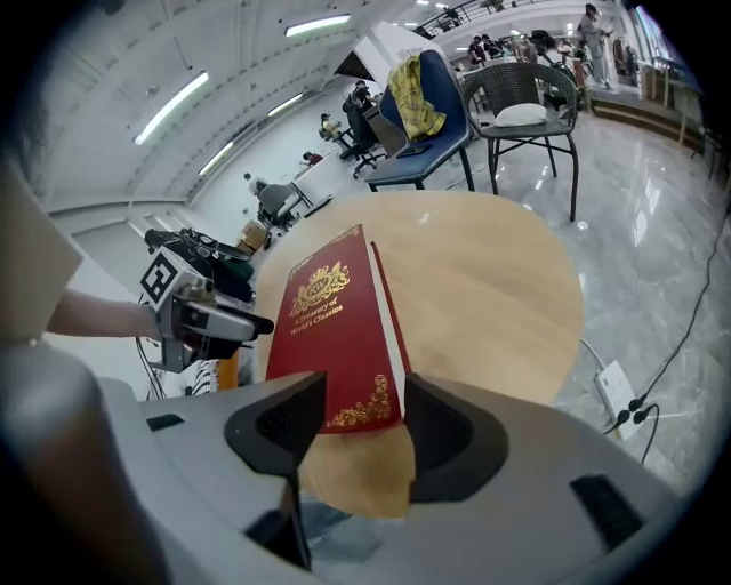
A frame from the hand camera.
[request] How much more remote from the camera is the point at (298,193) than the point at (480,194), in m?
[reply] around 1.738m
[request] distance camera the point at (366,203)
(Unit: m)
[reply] around 0.447m
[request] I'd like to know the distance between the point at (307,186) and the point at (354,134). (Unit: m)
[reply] around 1.086m
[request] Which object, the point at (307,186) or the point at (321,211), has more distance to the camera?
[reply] the point at (307,186)
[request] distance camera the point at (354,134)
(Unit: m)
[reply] around 2.084m
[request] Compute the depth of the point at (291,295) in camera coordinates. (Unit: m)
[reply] around 0.261m
